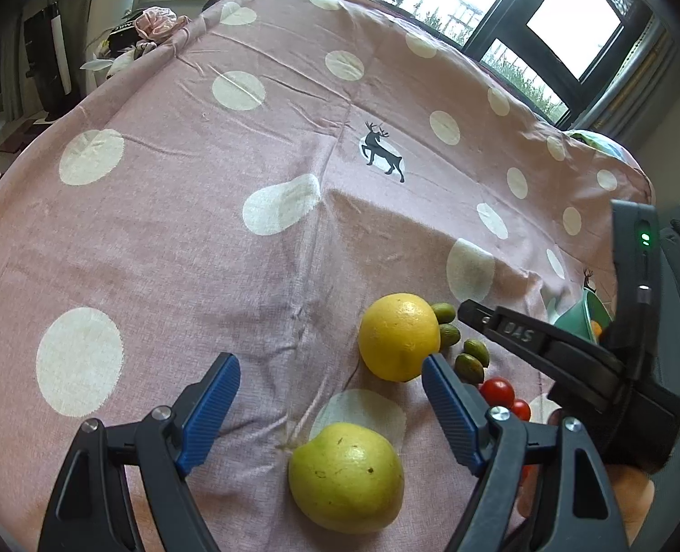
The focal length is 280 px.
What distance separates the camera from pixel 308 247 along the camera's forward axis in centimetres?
17.4

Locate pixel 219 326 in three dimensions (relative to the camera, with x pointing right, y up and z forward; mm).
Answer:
(-68, -28, 146)

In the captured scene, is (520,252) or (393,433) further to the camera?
(520,252)

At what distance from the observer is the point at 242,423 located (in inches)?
4.21

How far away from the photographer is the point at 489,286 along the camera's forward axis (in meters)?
0.260

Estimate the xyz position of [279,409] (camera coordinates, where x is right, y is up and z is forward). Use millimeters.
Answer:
(-27, -61, 115)

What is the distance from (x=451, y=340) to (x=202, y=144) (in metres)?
0.282

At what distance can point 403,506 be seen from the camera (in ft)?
0.411

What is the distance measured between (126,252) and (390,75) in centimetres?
45.7

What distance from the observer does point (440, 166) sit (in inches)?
15.04

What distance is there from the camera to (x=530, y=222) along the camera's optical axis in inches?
17.49

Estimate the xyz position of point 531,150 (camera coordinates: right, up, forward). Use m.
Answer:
(0.429, 0.283, 0.466)

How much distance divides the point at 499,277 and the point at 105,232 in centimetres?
35.9

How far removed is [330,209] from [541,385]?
26.2 centimetres

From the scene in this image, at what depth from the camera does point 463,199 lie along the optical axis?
36.6cm

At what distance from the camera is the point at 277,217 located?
0.201m

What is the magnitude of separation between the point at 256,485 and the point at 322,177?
0.225 metres

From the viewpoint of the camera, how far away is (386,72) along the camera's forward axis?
0.373 m

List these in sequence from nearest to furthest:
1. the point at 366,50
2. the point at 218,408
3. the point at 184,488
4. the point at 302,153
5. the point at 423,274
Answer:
the point at 184,488
the point at 218,408
the point at 423,274
the point at 302,153
the point at 366,50

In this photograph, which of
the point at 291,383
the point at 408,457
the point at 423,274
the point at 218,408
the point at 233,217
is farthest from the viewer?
the point at 423,274

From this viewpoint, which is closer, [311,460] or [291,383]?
[311,460]

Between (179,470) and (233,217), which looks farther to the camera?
(233,217)

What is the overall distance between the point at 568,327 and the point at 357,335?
10.19 inches
